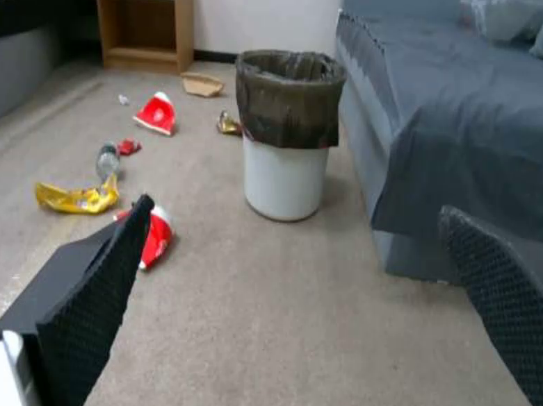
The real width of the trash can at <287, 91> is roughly 213 mm.
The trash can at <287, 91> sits 680 mm from the camera.
